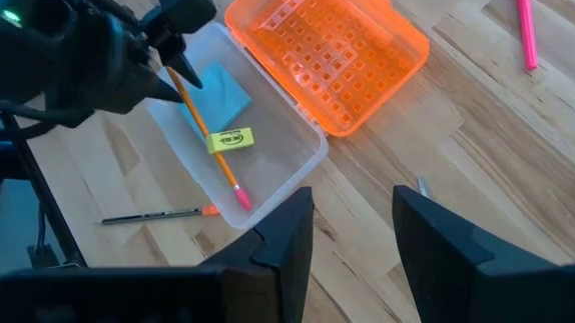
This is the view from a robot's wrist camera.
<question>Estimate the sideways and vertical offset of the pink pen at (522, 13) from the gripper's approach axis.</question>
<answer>18.6 cm to the right, then 6.5 cm up</answer>
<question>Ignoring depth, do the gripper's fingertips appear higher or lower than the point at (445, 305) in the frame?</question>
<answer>higher</answer>
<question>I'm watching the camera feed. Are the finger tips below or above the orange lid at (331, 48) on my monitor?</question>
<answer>below</answer>
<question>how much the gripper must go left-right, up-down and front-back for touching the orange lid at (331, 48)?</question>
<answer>0.6 cm to the left, then 2.7 cm up, then 29.2 cm forward</answer>
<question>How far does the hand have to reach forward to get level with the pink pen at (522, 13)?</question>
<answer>~25.5 cm</answer>
